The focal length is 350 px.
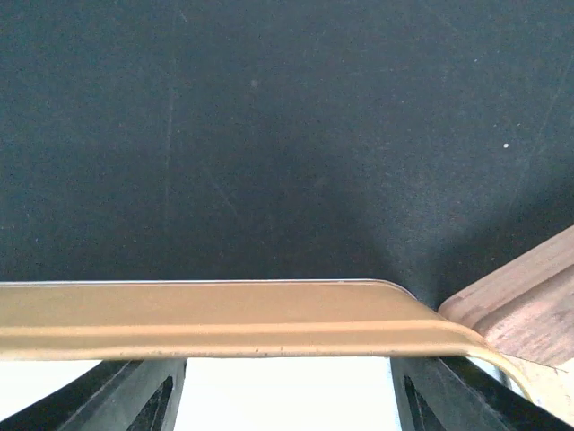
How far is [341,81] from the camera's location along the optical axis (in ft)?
0.408

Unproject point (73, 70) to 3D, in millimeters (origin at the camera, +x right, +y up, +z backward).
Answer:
(-74, 51, -121)

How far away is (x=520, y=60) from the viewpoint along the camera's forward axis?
0.127 m

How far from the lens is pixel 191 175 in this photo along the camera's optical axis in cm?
12.3

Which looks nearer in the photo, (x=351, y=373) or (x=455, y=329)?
(x=455, y=329)

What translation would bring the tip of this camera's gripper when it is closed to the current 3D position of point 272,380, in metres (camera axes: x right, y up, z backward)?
(-0.006, -0.024, -0.027)

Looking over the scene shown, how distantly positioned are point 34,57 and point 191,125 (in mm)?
58

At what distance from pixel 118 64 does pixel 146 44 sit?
12 millimetres

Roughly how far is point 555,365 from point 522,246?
0.138 ft

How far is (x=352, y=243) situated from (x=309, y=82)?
59mm

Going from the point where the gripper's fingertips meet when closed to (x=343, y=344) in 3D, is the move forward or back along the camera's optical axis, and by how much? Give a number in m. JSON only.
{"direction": "back", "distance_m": 0.028}

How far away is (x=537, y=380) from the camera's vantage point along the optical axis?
0.104m

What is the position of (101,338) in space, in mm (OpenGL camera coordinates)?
(-36, -23, -67)

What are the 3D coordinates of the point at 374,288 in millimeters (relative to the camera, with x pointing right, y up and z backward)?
(28, -23, -115)

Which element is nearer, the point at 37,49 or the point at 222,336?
the point at 222,336

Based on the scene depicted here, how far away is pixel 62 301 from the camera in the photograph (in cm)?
9.0

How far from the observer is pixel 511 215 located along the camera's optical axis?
12.8cm

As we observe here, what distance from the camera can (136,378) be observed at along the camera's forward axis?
0.215 ft

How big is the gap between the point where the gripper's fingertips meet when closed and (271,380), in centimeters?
3.7

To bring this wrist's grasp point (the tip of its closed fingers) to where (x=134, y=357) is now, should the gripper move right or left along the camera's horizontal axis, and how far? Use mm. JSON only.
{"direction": "left", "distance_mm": 30}

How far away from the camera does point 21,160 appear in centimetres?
12.1

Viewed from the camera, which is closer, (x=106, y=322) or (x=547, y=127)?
(x=106, y=322)

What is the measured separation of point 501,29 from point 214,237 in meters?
0.128

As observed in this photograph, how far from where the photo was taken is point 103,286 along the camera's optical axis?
10.9cm

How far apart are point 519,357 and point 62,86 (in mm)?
172
